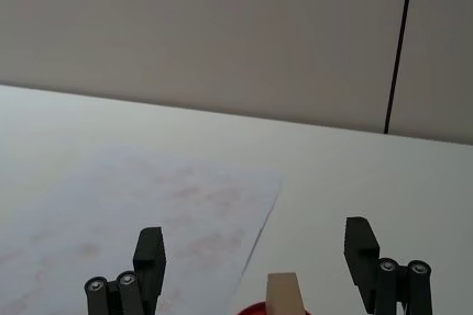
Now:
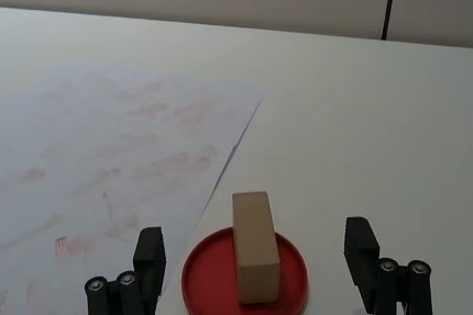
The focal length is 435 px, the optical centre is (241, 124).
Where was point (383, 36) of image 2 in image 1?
[385, 130]
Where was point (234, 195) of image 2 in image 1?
[269, 275]
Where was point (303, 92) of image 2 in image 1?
[317, 181]
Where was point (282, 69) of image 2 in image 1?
[298, 159]
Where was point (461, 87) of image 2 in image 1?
[454, 180]
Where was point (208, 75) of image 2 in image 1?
[234, 162]
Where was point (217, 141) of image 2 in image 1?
[245, 223]
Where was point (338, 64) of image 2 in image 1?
[347, 155]
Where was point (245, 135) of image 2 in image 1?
[269, 219]
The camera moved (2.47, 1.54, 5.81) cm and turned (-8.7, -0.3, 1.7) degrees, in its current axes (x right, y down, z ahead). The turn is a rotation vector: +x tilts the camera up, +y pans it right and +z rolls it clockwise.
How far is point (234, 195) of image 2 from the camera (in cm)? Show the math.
Same point in image 1: (269, 275)
Lens distortion: small
Without the rotation = (269, 275) rotated by (8.7, 0.3, -1.7) degrees = (273, 203)
Shift in x = 273 - 234 = 39 px
Pixels from centre = 273 - 241 = 32 px
Depth = (focal length * move right - pixels from centre * move ahead) / shift = (435 * 2.47 - 32 * 5.81) / 39 = (1074.45 - 185.92) / 39 = 888.53 / 39 = 22.8 cm
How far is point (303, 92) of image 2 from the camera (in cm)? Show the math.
Same point in image 1: (317, 181)
Lens distortion: small
Without the rotation = (317, 181) rotated by (8.7, 0.3, -1.7) degrees = (319, 112)
Shift in y = 112 - 92 = 20 px
Pixels from centre = 112 - 124 = -12 px
Depth = (focal length * move down - pixels from centre * move ahead) / shift = (435 * 1.54 - (-12) * 5.81) / 20 = (669.9 - (-69.72)) / 20 = 739.62 / 20 = 37.0 cm
